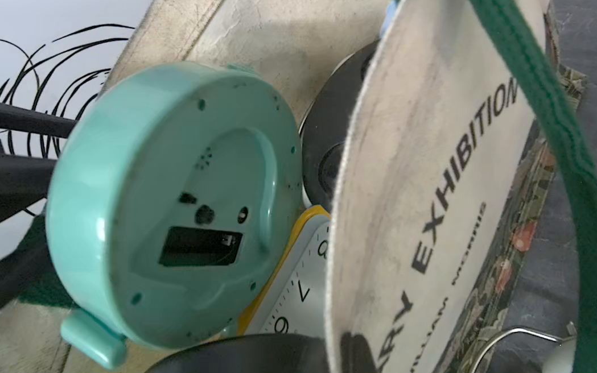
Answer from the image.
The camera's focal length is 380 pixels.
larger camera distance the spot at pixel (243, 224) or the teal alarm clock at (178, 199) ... The spot at pixel (243, 224).
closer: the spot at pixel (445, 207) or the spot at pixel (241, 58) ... The spot at pixel (445, 207).
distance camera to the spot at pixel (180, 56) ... 231 mm.
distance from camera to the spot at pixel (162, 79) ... 159 mm.
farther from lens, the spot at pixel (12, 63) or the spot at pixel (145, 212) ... The spot at pixel (12, 63).
